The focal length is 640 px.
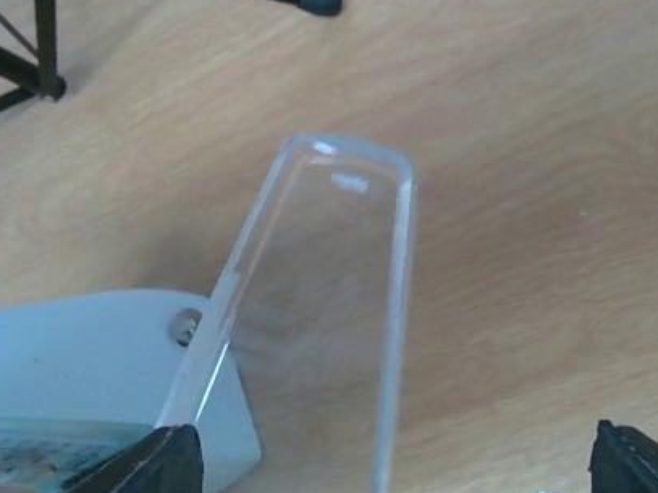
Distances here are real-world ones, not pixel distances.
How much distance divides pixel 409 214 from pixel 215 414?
143 millimetres

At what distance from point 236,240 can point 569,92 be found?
0.205 m

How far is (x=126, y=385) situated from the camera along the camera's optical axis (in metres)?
0.298

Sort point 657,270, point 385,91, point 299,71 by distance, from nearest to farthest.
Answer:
1. point 657,270
2. point 385,91
3. point 299,71

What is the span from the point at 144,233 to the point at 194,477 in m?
0.339

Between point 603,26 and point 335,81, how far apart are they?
0.501ft

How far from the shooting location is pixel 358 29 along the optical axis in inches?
14.88

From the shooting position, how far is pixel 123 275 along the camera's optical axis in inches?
16.68

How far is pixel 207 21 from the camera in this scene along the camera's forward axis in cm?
44.2

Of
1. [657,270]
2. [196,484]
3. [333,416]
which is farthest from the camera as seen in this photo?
[333,416]

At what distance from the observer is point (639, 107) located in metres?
0.288

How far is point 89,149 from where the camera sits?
468 millimetres

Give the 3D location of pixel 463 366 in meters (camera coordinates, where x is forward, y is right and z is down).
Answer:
(0.303, 0.065, 0.058)

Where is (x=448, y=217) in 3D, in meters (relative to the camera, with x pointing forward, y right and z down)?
(0.323, 0.062, -0.015)

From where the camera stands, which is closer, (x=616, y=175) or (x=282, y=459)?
(x=616, y=175)

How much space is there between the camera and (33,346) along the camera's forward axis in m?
0.274

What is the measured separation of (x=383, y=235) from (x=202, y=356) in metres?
0.116

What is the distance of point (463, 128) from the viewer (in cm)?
33.1

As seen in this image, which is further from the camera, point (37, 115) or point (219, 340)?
point (37, 115)

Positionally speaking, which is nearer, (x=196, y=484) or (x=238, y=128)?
(x=196, y=484)

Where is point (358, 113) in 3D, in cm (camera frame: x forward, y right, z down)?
(36.4, 1.7, -7.6)

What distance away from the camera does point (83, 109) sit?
1.580 ft

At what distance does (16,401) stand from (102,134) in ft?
0.834
